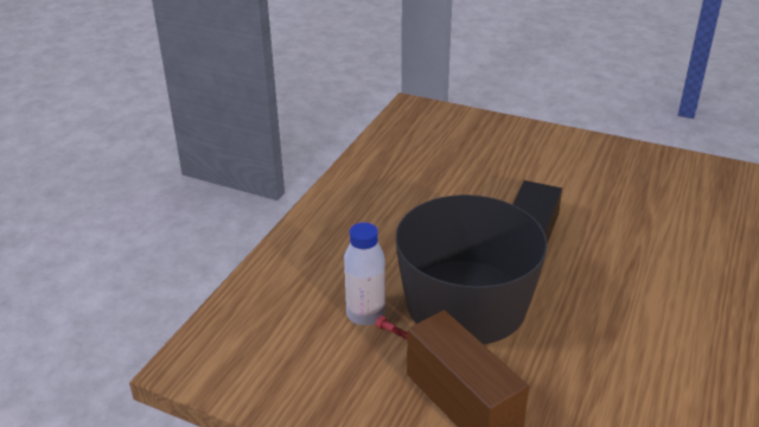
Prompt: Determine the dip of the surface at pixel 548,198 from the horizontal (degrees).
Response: 0

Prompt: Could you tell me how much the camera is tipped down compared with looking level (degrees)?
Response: 36

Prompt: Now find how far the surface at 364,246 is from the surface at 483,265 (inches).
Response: 7.6

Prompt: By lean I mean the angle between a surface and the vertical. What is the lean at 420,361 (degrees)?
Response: 0

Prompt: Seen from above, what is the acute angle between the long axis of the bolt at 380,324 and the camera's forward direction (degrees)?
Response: 52

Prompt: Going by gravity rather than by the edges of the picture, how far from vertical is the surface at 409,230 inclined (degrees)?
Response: 6

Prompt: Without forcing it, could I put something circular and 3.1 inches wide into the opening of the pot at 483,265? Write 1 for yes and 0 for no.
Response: 1

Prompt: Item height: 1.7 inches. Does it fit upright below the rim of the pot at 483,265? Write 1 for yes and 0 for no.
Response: 1

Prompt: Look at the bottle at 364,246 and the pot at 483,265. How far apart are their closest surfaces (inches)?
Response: 0.6

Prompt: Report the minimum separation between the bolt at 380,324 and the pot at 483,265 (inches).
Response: 0.7

